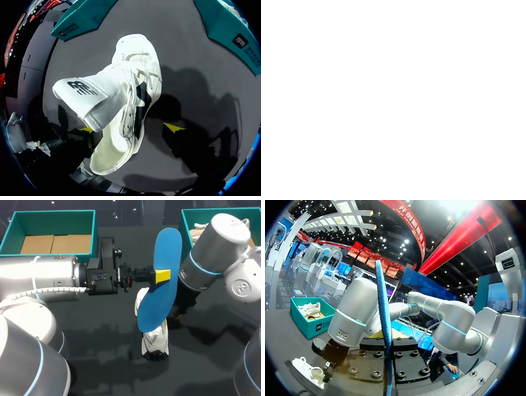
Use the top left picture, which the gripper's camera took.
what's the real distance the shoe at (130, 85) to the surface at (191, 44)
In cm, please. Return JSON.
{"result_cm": 20.8}

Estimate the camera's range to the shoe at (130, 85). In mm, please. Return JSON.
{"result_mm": 103}

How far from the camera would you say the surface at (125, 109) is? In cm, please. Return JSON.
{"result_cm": 9.7}

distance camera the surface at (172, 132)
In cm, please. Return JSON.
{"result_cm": 7.9}

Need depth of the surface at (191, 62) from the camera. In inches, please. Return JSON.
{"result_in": 6.4}

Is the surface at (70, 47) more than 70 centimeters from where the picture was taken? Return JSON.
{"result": false}

